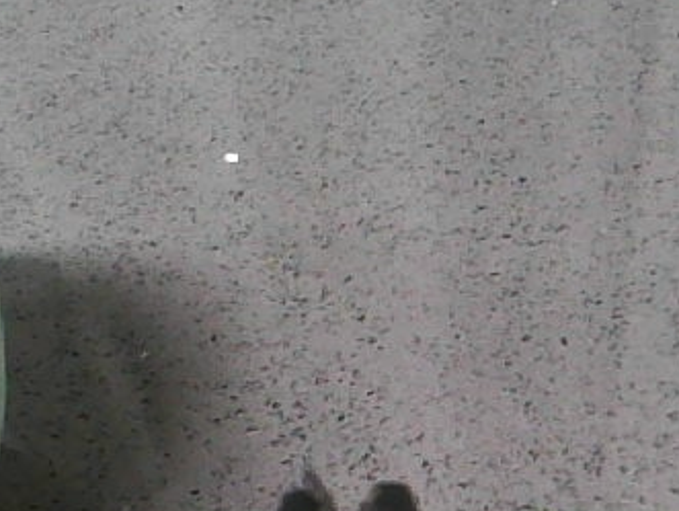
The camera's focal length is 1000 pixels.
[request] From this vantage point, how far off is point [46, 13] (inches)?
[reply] 19.2 in.
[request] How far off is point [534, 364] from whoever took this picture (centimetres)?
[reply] It's roughly 29.6 cm from the lens.
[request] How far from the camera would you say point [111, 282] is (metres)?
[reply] Close to 0.344 m.
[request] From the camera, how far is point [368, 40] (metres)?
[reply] 0.439 m, roughly.
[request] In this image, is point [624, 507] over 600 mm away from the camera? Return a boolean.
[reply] False
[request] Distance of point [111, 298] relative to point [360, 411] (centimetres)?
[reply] About 10.1 cm apart.
